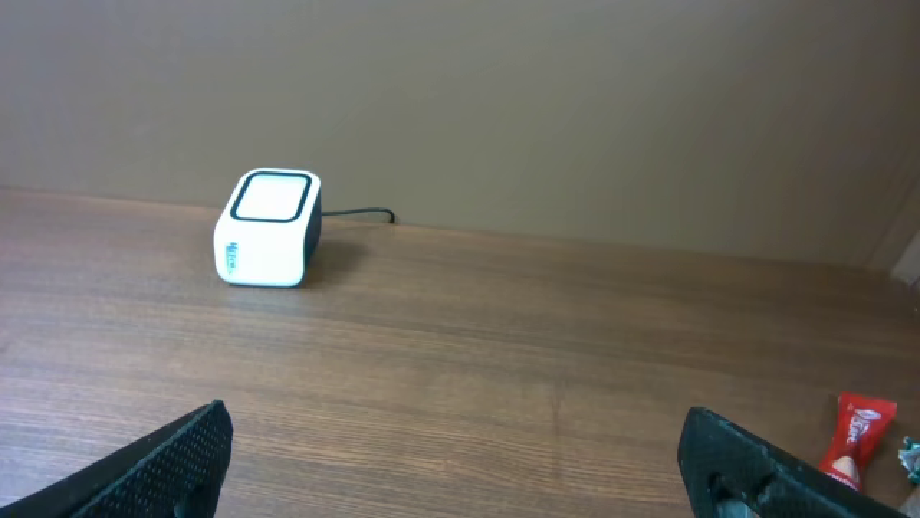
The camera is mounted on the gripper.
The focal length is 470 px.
Operator: Is the gripper more to the left than the red sachet near x=857, y=436 is?
Robot: Yes
Operator: side-to-side offset of the point near x=265, y=228 from fingertips
Answer in centimeters. No need to be exact. Say it as you would aloud.
Robot: Left by nineteen centimetres
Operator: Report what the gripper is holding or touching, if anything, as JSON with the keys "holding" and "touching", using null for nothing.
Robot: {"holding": null, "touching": null}
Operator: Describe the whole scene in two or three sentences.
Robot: A brown wood-grain surface stretches back to a plain greyish-beige wall, and a white device with a dark square outline on top stands near the wall on the left with a black cable behind it. At the lower right there is a red packet, with part of a teal and white item at the edge of the view. Two dark, ridged gripper fingers reach in from the bottom corners.
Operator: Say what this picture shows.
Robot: A white, rounded box-shaped device with a dark cable sits on a brown wooden surface in front of a plain wall, with two dark gripper fingers in the foreground and a red packet at the right.
Operator: Approach-axis distance from fingertips to the point near x=265, y=228, please. Answer in centimeters. No need to be exact. Say it as you would aloud.
Robot: Thirty-six centimetres
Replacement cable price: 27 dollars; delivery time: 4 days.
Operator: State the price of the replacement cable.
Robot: The replacement cable costs 27 dollars.
